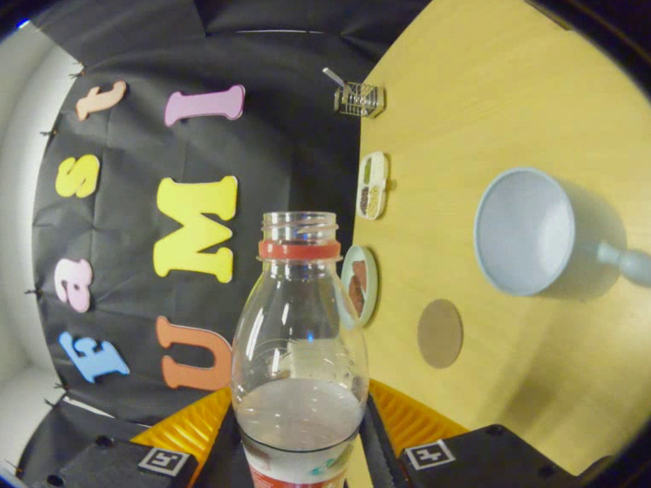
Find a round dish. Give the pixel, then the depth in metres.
x=358, y=285, 0.573 m
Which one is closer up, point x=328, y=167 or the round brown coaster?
The round brown coaster is closer to the camera.
